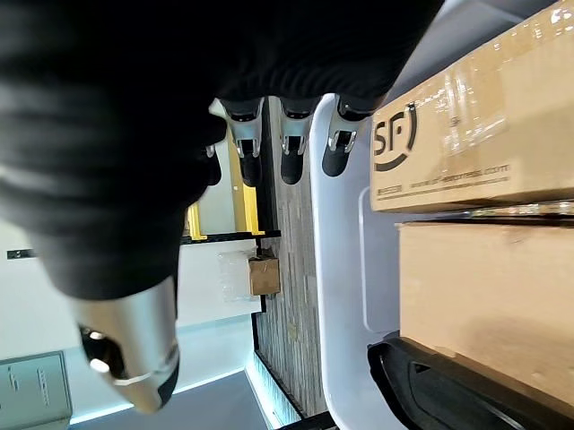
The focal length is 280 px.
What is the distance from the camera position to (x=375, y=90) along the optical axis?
81mm

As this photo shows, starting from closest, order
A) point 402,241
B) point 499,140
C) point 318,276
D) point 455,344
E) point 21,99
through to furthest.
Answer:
point 21,99 → point 499,140 → point 455,344 → point 402,241 → point 318,276

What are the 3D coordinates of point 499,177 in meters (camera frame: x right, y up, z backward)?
(0.178, 0.042, -0.223)

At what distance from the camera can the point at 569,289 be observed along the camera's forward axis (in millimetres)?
211

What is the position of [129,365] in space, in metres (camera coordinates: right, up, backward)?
(-0.033, -0.031, -0.065)

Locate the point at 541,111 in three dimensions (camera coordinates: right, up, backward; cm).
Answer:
(18.6, 8.3, -19.4)

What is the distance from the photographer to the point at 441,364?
0.300 m

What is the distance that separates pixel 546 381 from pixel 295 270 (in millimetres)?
1082

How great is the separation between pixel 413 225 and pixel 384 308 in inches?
5.56

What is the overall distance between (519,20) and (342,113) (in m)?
0.190

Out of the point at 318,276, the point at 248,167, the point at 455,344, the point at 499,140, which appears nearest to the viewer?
the point at 248,167

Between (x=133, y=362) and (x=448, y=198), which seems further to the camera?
(x=448, y=198)

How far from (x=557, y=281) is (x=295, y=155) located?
0.235 m

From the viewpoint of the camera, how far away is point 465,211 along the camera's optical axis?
292 millimetres

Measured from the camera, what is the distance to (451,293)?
0.995 feet

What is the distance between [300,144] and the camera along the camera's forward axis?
0.464 feet

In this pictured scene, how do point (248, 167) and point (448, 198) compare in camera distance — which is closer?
point (248, 167)

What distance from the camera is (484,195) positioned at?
0.234m

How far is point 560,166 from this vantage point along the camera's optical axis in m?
0.187

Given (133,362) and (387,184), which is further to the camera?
(387,184)

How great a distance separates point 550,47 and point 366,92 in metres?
0.208

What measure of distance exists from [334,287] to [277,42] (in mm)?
384

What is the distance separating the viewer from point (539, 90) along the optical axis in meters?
0.193
